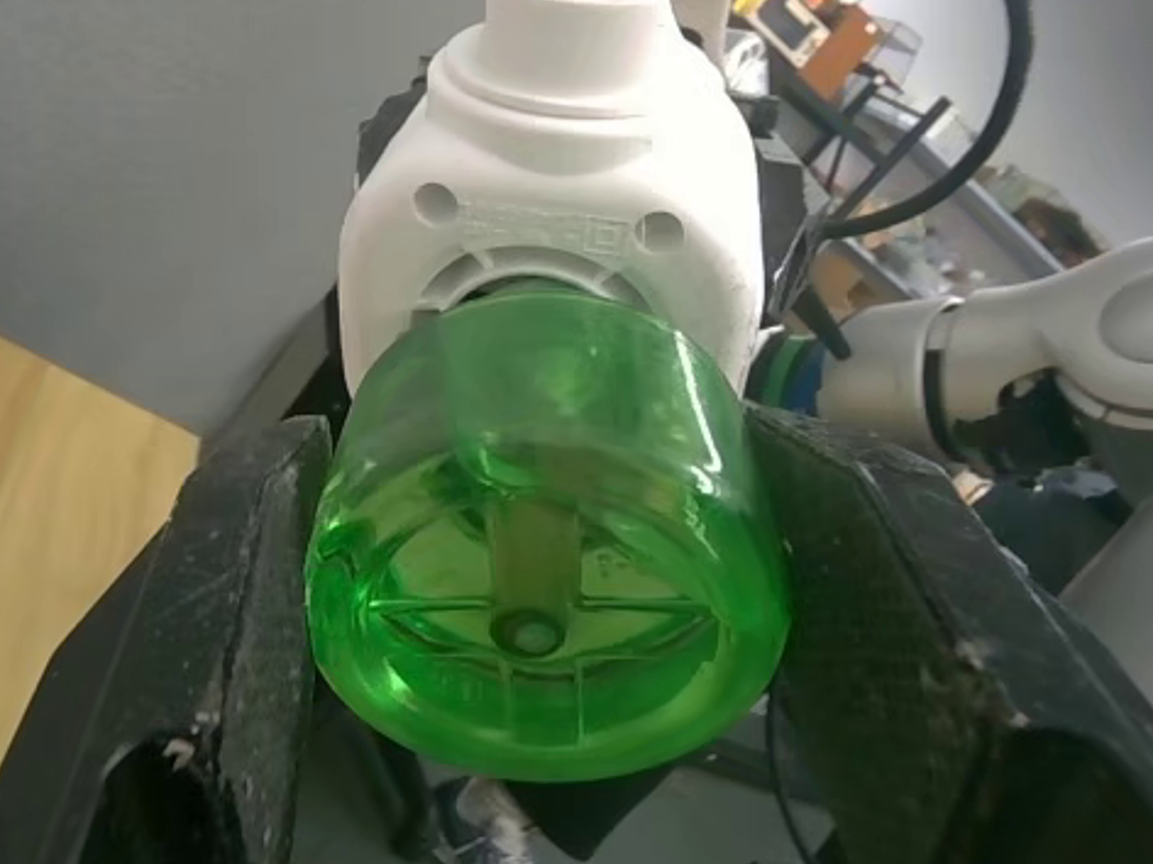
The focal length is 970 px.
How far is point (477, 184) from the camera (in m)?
0.102
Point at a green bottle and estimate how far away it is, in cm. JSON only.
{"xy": [545, 565], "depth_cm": 8.4}
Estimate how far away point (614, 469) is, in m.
0.079
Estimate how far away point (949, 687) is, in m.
0.061
